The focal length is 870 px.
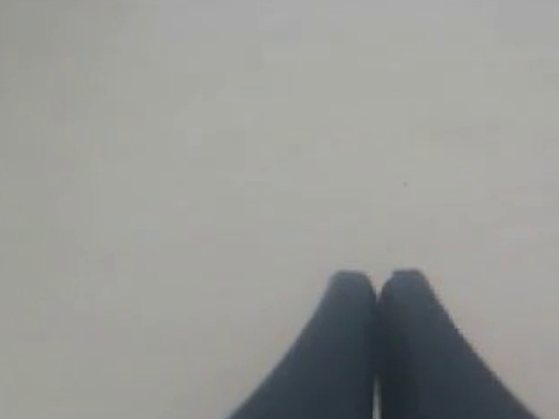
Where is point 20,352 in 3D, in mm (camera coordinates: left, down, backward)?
(96, 52, -351)

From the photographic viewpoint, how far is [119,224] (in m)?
0.404

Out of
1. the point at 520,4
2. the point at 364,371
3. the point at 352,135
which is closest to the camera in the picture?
the point at 364,371

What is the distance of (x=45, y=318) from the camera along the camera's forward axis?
14.29 inches

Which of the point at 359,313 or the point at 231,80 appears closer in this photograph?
the point at 359,313

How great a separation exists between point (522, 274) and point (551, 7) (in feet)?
0.867

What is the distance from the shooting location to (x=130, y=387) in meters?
0.336

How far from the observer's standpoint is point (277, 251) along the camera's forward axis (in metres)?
0.388

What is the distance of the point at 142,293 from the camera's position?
37.1 centimetres

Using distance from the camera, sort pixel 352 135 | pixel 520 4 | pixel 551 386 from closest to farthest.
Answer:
pixel 551 386 < pixel 352 135 < pixel 520 4

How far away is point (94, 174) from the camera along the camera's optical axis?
43.3 centimetres

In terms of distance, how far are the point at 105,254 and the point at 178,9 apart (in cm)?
22.9

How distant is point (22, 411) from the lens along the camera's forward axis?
0.330 m

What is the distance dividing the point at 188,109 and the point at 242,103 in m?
0.028

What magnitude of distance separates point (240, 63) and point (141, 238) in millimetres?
155

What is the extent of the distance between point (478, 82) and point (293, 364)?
0.426 m

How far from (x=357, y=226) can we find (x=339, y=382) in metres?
0.313

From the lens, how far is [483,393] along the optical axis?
3.34 inches

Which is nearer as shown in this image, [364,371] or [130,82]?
[364,371]

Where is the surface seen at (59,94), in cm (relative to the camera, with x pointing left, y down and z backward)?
(11.8, -6.3, -48.7)

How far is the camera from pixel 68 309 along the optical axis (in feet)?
1.200

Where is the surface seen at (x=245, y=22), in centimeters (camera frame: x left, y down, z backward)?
(2.2, -11.9, -55.2)

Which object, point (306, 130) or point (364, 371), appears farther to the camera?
point (306, 130)
